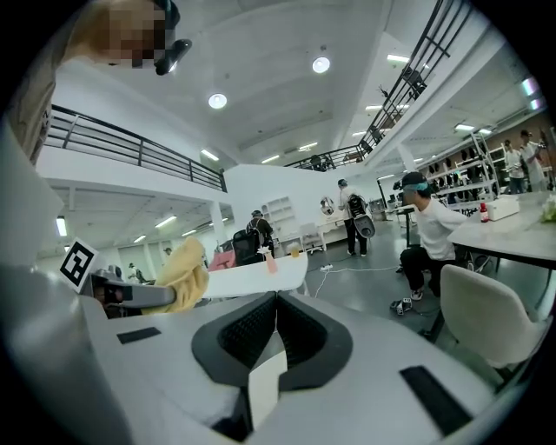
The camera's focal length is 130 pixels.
Question: Estimate the camera's range to the spot at 353,288.
A) 74cm B) 144cm
Answer: B) 144cm

Question: Does the camera see the spot at 212,292 from a shorter distance than the spot at 346,132?
A) Yes B) No
Answer: A) Yes

Question: From the camera, how far is the spot at 321,143?
A) 1324cm B) 743cm
Answer: B) 743cm

Question: Find the distance between the spot at 373,116 and the camera.
A) 496cm B) 153cm C) 335cm D) 226cm
Answer: A) 496cm

Question: If I'm looking through this camera, how far away is the spot at 289,145?
A) 1468cm B) 3035cm C) 6275cm D) 710cm
Answer: D) 710cm

Question: Guess how far the spot at 213,208 is from the lens.
A) 355cm B) 180cm
Answer: A) 355cm

